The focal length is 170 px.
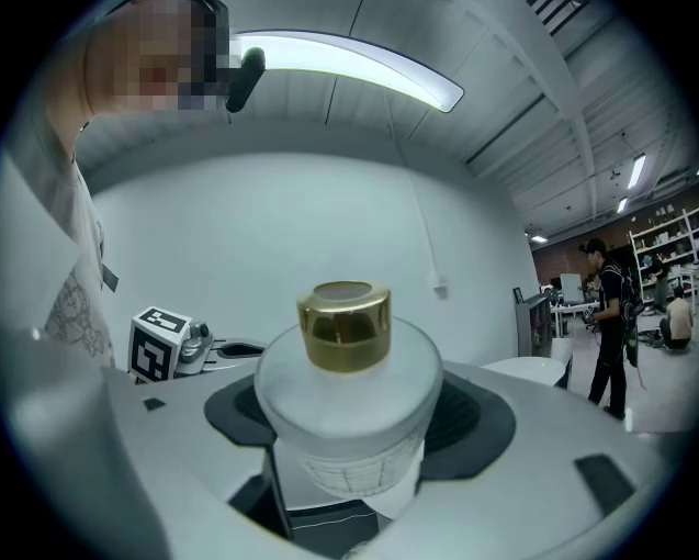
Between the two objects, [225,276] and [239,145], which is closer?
[225,276]

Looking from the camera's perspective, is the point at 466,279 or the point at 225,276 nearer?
the point at 225,276

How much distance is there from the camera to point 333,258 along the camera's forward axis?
2.621ft

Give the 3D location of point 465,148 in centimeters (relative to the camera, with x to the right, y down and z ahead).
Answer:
(113.5, -128.4, 116.4)

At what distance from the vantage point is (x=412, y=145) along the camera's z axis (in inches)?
44.90

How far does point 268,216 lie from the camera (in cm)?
75.0

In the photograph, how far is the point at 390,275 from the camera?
86.2 centimetres

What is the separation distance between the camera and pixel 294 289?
72.7cm

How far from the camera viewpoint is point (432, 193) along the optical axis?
1.073m

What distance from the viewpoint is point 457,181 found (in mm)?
1199

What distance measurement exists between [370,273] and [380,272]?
0.056 meters

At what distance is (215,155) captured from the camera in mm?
722

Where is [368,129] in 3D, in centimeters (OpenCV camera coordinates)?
(14.6, -120.3, 104.7)

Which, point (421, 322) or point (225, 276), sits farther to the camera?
point (421, 322)

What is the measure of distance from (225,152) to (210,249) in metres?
0.678

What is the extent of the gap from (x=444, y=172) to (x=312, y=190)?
1.172 m

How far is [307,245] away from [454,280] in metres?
0.927

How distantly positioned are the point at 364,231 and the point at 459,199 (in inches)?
38.09

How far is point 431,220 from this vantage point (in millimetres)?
1015

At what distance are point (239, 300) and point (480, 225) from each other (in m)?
1.771

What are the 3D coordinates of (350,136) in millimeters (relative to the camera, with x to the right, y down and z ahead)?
(6, -1048, 992)
